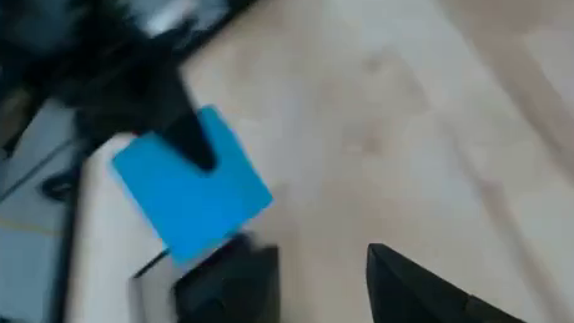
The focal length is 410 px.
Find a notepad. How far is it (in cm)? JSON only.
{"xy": [197, 203], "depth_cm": 23.9}
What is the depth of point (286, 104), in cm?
41.2
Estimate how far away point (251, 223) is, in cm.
37.6
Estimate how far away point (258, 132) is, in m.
0.420
